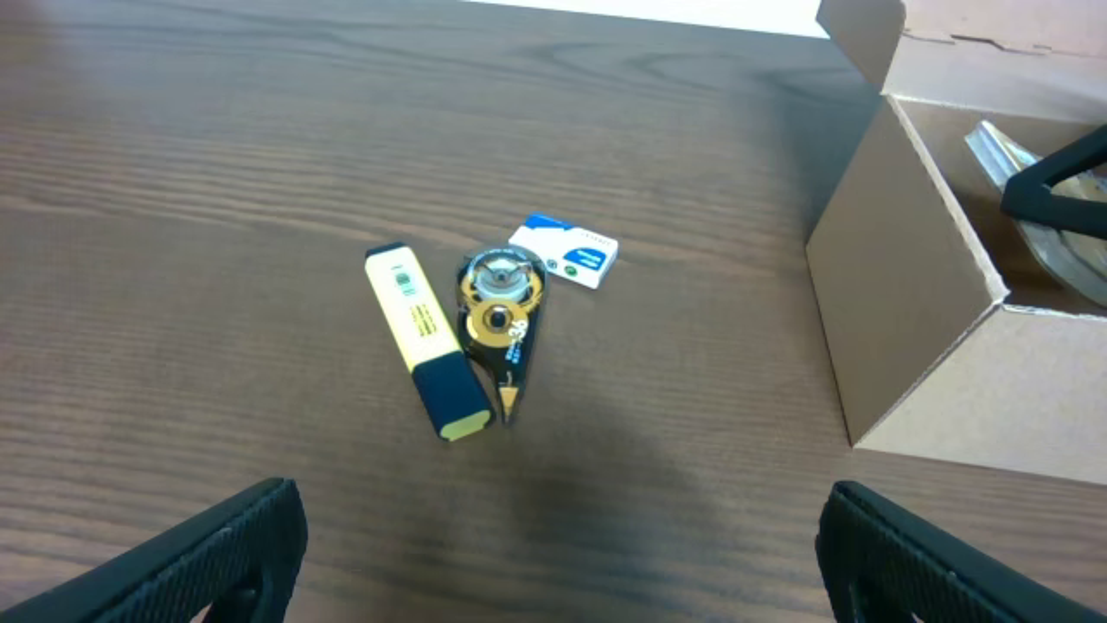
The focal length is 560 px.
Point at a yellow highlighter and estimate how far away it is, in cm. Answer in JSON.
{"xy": [443, 378], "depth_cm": 24.1}
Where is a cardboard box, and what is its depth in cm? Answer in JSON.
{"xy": [966, 343], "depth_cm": 19.1}
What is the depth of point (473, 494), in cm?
22.4
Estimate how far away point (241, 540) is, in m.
0.078
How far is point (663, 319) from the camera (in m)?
0.292
